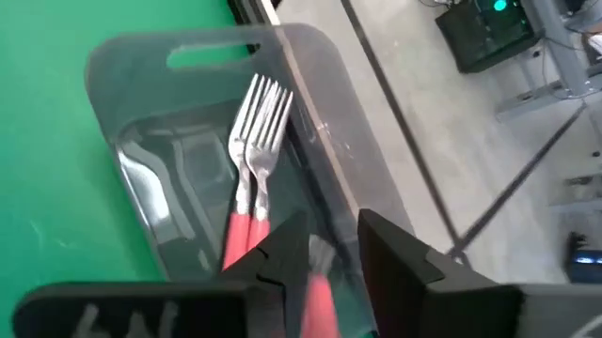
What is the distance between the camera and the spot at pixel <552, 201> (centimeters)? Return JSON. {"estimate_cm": 256.7}
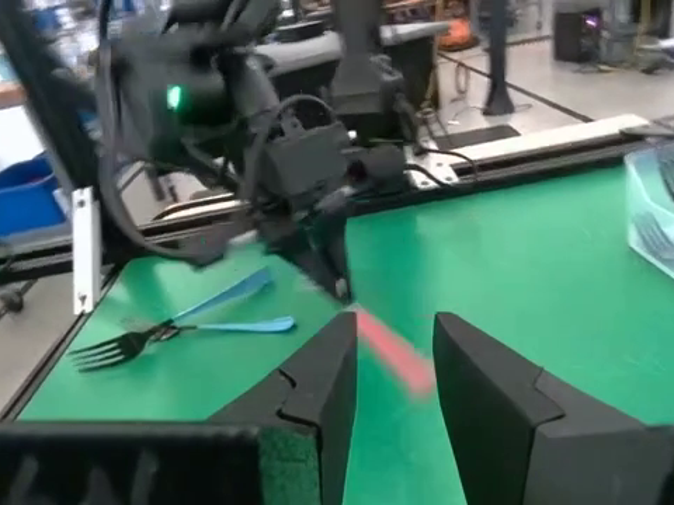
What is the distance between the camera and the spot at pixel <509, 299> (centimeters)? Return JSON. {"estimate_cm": 38.8}
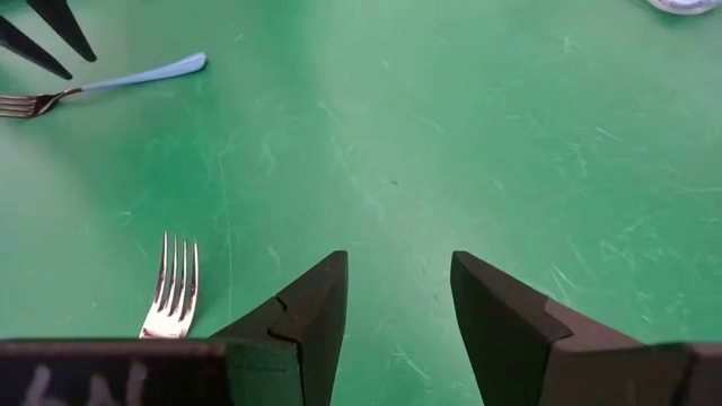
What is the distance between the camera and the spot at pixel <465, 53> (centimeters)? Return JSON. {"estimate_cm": 26.7}
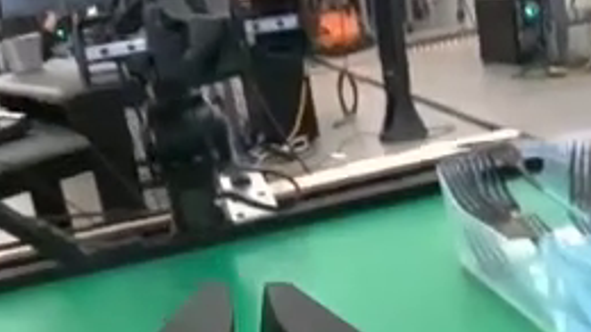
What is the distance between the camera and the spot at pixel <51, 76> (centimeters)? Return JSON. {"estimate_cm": 140.0}
